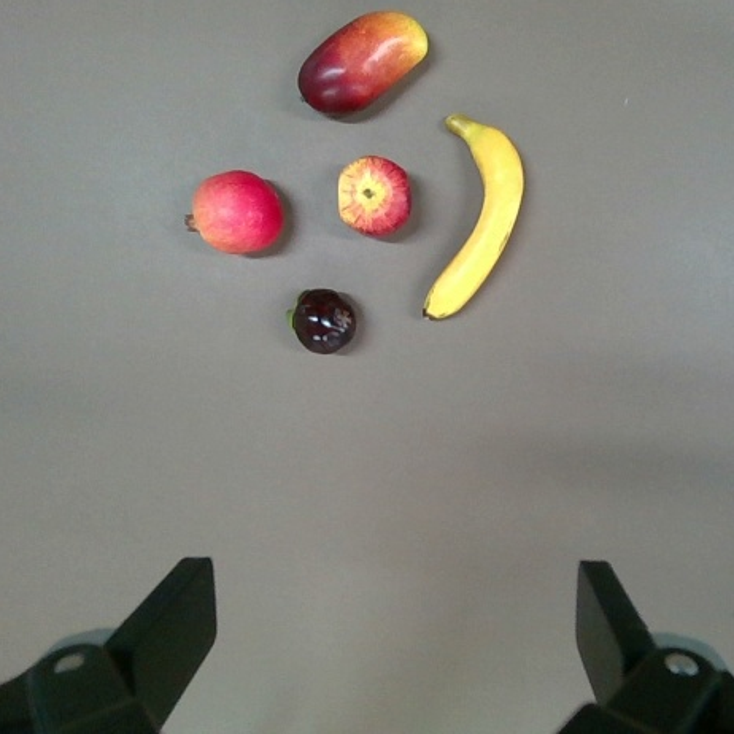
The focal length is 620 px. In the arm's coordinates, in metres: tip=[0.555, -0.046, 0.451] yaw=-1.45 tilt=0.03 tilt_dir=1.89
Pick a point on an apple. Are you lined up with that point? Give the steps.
Apple: pixel (374, 193)
Going straight down, the gripper lands at: (438, 378)
Offset right in the picture ≈ -0.051 m
Offset up in the picture ≈ 0.172 m
Picture right, in the arm's axes = (cos(yaw), sin(yaw)) = (cos(-1.45), sin(-1.45)) = (0.121, -0.993)
Picture up, in the arm's axes = (-sin(yaw), cos(yaw)) = (0.993, 0.121)
Move = offset right × picture right + offset up × picture up = -0.051 × (0.121, -0.993) + 0.172 × (0.993, 0.121) = (0.165, 0.071) m
New position = tip + move = (0.555, -0.046) + (0.165, 0.071) = (0.720, 0.025) m
Distance to move = √(0.165² + 0.071²) = 0.180 m
Lined up (within 0.02 m)? 0.180 ≥ 0.02, so no
